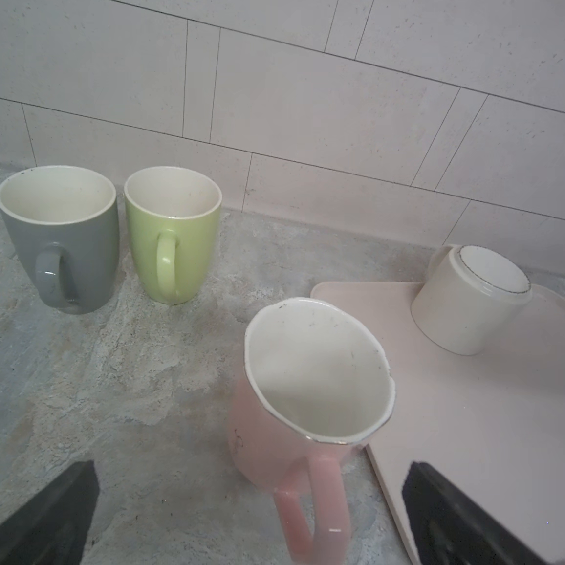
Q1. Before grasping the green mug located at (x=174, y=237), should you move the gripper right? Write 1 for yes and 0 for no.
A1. 0

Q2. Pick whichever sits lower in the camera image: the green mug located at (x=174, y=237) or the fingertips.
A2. The fingertips.

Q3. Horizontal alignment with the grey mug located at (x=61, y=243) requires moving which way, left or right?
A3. Left.

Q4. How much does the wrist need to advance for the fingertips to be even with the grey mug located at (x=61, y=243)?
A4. 15.6 centimeters.

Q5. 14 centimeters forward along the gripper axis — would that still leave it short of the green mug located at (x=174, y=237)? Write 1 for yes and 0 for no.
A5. 1

